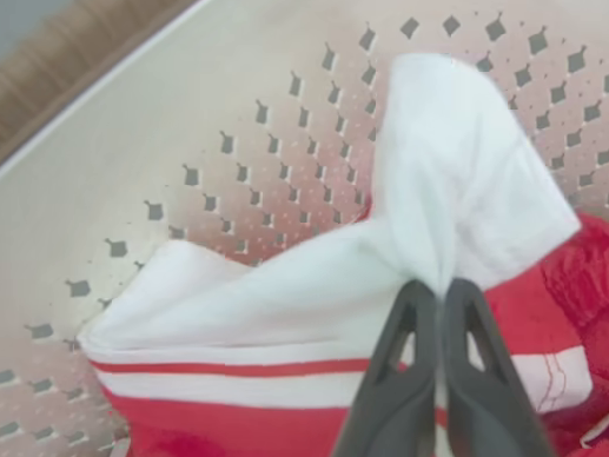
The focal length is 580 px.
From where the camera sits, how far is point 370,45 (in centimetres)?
15.9

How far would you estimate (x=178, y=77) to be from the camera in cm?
13.8

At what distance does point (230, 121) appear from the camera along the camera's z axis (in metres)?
0.158

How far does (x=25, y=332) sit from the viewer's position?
15.2 centimetres

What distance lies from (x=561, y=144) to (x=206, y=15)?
105 mm

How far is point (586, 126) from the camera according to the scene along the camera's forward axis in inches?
6.04

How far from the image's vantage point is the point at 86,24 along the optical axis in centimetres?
11.5

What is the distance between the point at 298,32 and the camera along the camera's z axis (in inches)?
5.87

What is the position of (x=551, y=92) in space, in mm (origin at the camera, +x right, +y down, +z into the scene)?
(68, -39, 152)

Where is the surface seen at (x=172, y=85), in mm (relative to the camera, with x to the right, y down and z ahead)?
(-29, -32, 139)

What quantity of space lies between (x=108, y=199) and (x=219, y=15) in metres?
0.049

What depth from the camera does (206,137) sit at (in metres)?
0.156

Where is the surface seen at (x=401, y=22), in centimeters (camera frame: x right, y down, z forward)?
(2.5, -5.5, 15.3)

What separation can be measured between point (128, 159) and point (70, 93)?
0.080ft

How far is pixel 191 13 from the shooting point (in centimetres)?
12.8
